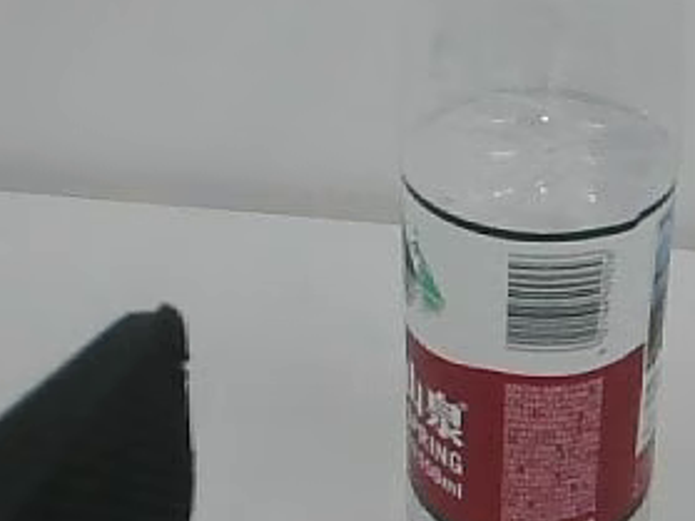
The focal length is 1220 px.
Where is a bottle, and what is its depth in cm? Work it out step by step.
Position in the image: (544, 51)
Edges: (401, 168), (672, 180)
Apparent span = √((672 − 401)² + (180 − 168)²) = 271 px
Physical span ≈ 5.8 cm
Distance from the camera = focal length × physical span ÷ apparent span = 1220 × 5.8 ÷ 271 = 26.1 cm
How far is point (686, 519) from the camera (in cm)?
34.9
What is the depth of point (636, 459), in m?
0.290
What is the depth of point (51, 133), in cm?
50.7
